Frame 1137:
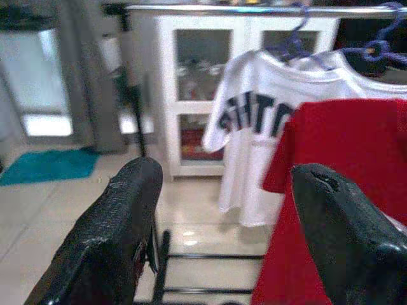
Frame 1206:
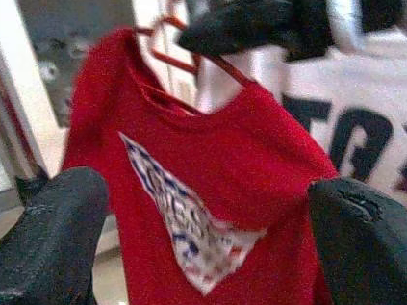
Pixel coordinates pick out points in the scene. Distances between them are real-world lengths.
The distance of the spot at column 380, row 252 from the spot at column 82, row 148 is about 451 millimeters.
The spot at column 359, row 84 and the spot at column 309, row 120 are 70 millimeters apart.
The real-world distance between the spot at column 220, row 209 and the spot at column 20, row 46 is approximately 599 millimeters.
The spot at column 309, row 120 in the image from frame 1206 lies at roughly 483 millimeters from the camera.
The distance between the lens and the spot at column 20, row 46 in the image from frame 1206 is 759 millimeters.
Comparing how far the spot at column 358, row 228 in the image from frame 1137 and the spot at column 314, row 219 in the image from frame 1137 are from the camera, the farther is the spot at column 314, row 219 in the image from frame 1137.
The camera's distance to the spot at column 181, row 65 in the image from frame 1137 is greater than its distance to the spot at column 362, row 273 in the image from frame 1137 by 1037 millimeters.
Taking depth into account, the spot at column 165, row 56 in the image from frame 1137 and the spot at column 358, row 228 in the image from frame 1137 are 1068 millimeters apart.
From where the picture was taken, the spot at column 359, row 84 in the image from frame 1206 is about 442 millimeters away.
